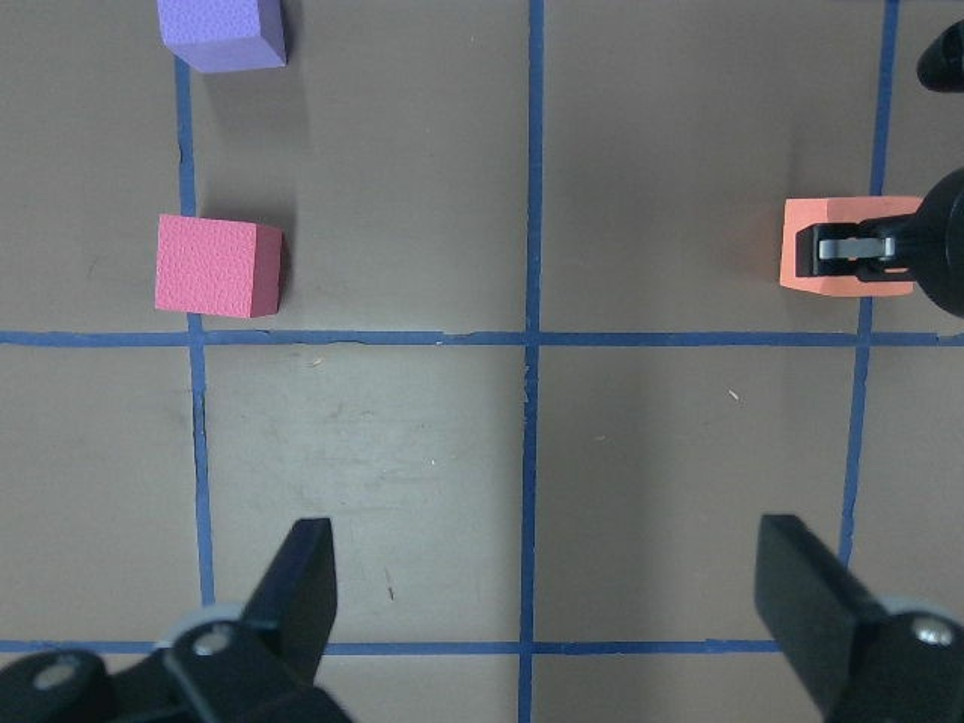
How much further along its pointing direction must the tool tip go to reach the level of the purple block near (219, 36)?
Roughly 293 mm.
fingertips to the orange block near (805, 211), forward component along the approach axis only?
That'd be 330 mm.
how far is the pinkish-red block near (219, 267) off the gripper line vertically in the hand cam
37 mm up relative to the gripper axis.
Estimate the left/right move needed to align the gripper with the purple block near (219, 36).
Roughly 181 mm to the left.
Teleop check: in the wrist view, should I jog up or down to line up with the purple block near (219, 36), and how far?
Jog 172 mm up.
Exercise: find the lateral displacement from the fingertips to the pinkish-red block near (219, 267).
Should be 189 mm to the left.
